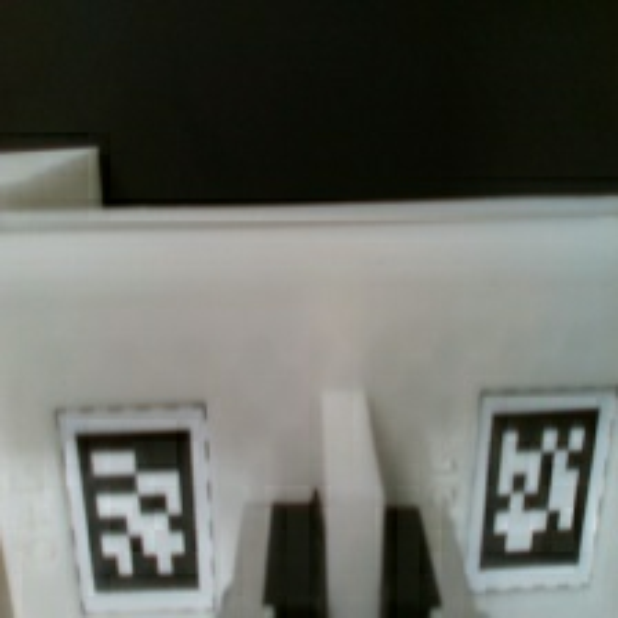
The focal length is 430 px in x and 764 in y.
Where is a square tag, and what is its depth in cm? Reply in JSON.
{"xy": [139, 478], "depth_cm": 10.9}
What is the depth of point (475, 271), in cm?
10.1
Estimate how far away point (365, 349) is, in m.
0.104
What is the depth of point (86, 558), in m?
0.113
